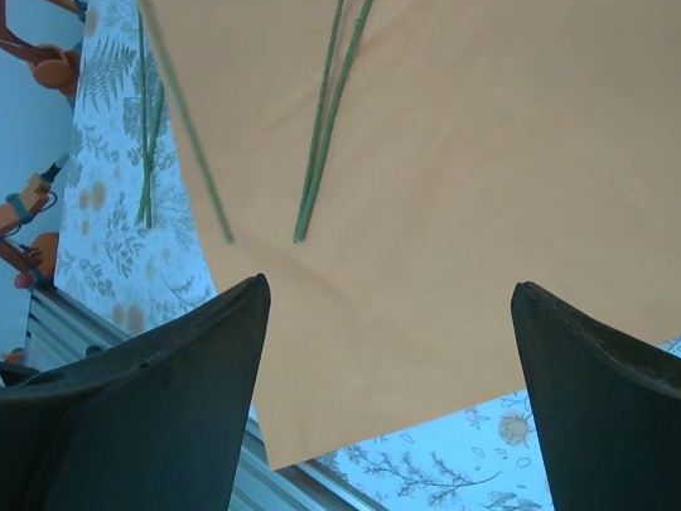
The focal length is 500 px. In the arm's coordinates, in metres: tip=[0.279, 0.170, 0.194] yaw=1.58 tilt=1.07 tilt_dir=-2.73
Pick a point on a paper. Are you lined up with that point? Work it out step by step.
Paper: pixel (566, 115)
Going straight down, the gripper lands at: (568, 277)
Gap right in the image ≈ 0.002 m
Gap up in the image ≈ 0.098 m
Image right, in the arm's axes = (cos(yaw), sin(yaw)) = (cos(1.58), sin(1.58)) = (-0.009, 1.000)
Image up, in the arm's axes = (-sin(yaw), cos(yaw)) = (-1.000, -0.009)
Move = gap right * image right + gap up * image up = 0.002 * (-0.009, 1.000) + 0.098 * (-1.000, -0.009) = (-0.098, 0.001) m
New position = tip + move = (0.279, 0.170) + (-0.098, 0.001) = (0.181, 0.171) m
Distance to move = sqrt((-0.098)^2 + 0.001^2) = 0.098 m
Lined up (within 0.02 m)? 0.098 >= 0.02, so no
